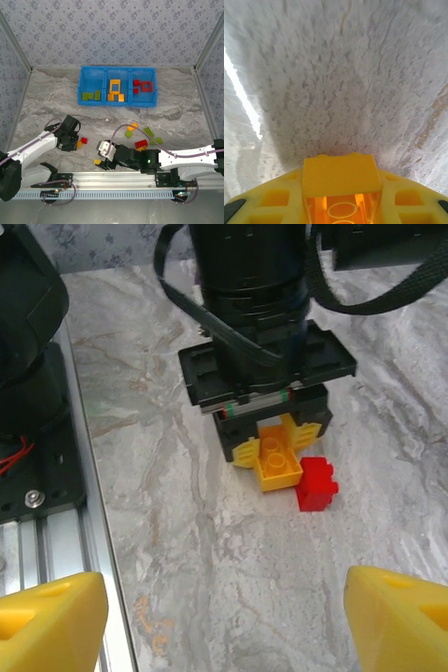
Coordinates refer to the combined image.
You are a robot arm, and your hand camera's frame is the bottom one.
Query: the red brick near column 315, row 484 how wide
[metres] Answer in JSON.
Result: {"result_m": 0.029}
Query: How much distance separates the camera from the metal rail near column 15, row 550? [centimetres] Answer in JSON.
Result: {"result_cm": 25.4}
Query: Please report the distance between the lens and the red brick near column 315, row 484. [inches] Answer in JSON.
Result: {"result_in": 10.6}
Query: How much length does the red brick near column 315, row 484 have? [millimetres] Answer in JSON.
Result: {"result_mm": 42}
